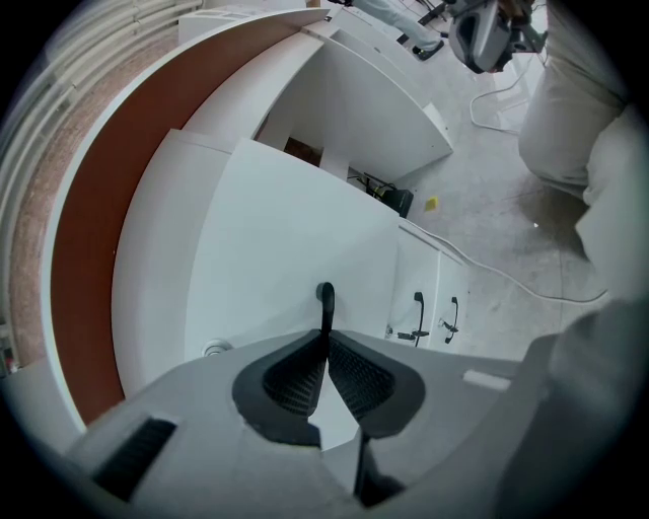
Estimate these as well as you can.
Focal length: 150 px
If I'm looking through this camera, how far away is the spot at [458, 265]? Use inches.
13.7 in
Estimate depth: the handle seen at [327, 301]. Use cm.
11.9 cm
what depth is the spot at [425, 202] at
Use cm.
60.6 cm
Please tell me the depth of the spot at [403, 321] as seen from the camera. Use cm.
20.3 cm
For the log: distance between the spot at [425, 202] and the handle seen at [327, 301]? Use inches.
28.5 in
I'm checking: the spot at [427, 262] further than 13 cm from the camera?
yes
